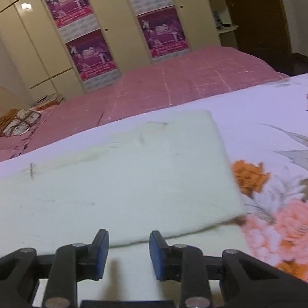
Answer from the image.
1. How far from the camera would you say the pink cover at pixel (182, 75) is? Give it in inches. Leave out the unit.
54.5
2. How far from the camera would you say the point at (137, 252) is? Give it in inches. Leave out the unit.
6.8
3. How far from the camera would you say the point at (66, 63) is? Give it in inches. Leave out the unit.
88.6
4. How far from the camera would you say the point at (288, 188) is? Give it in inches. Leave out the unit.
7.2
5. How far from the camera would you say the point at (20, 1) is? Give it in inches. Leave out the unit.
70.3
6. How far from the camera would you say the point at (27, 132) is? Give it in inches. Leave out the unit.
61.5
